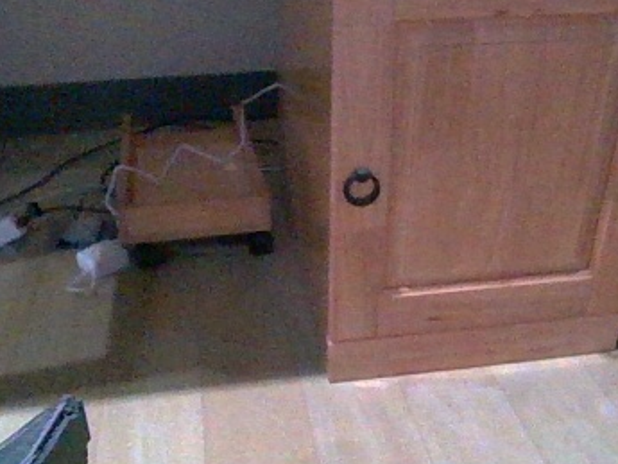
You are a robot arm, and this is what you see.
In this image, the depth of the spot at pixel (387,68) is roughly 0.75 meters.
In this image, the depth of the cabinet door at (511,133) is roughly 0.81 meters.
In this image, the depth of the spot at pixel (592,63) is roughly 0.79 meters.
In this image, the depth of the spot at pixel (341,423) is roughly 0.88 meters.
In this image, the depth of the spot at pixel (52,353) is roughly 1.02 meters.
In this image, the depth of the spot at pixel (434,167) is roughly 0.81 meters.
